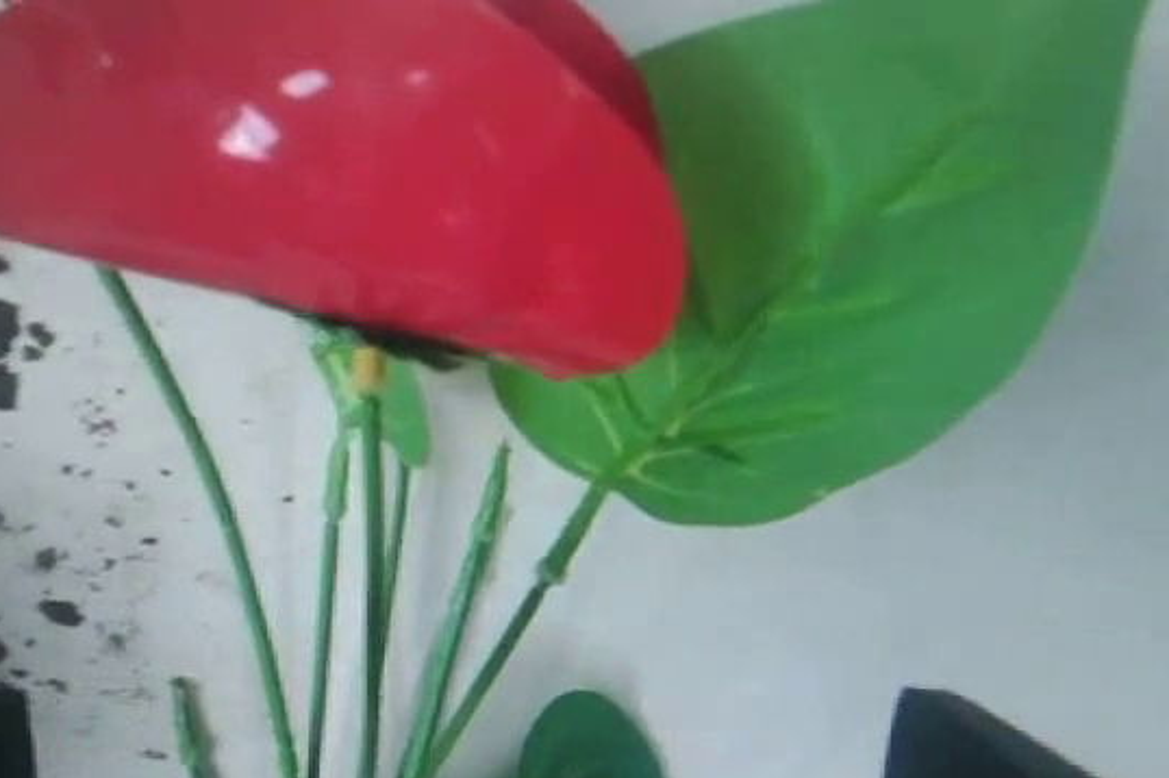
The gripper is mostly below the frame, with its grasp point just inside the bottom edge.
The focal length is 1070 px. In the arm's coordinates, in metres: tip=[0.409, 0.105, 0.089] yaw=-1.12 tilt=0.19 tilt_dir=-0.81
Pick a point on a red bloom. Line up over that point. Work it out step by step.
Red bloom: pixel (303, 177)
Where the gripper would land: (366, 473)
Error right in the image ≈ -0.016 m
Error up in the image ≈ 0.063 m
Image right, in the arm's axes = (cos(yaw), sin(yaw)) = (cos(-1.12), sin(-1.12)) = (0.436, -0.900)
Image up, in the arm's axes = (-sin(yaw), cos(yaw)) = (0.900, 0.436)
Move = error right · image right + error up · image up = -0.016 · (0.436, -0.900) + 0.063 · (0.900, 0.436) = (0.050, 0.042) m
New position = tip + move = (0.409, 0.105) + (0.050, 0.042) = (0.459, 0.147) m
Length of the move = √(0.050² + 0.042²) = 0.065 m
Lined up before moving (within 0.02 m)? 0.065 ≥ 0.02, so no
